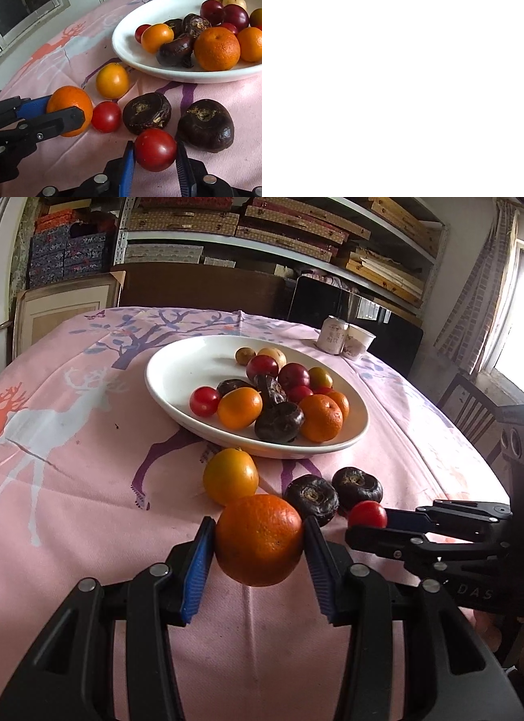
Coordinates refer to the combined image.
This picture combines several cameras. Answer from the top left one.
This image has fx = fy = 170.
[request] What depth does the camera see the yellow-orange fruit at (112,81) at?
[reply] Looks like 17.2 centimetres.
[request] Edge to edge, how wide is the red tomato at (155,149)?
[reply] Around 2.7 centimetres, I'd say.
[request] How broad is the yellow-orange fruit at (112,81)?
[reply] Probably around 3.8 centimetres.
